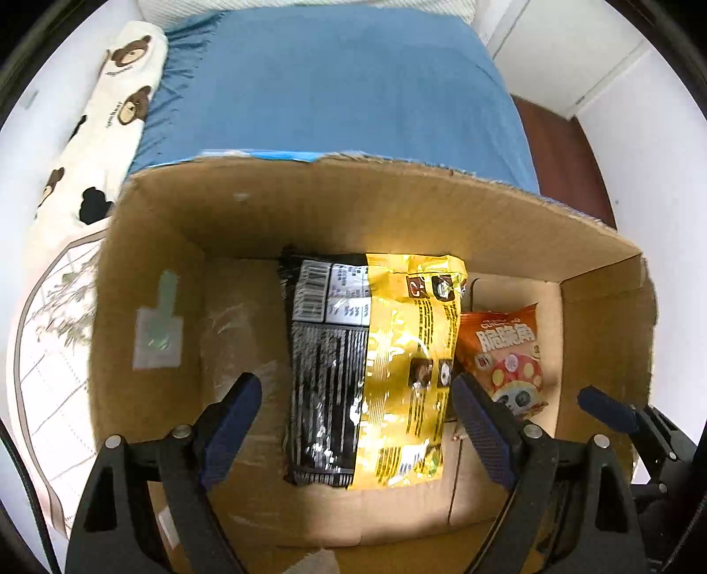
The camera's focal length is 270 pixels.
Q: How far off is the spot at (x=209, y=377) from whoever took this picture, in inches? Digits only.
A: 6.3
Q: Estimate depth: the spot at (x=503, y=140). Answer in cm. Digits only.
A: 57.1
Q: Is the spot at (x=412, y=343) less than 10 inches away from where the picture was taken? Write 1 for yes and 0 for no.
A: 1
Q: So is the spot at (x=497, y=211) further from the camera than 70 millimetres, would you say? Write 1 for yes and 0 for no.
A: 1
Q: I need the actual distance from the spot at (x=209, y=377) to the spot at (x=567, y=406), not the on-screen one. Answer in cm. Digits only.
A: 30.6
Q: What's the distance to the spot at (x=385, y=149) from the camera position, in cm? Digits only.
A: 54.5
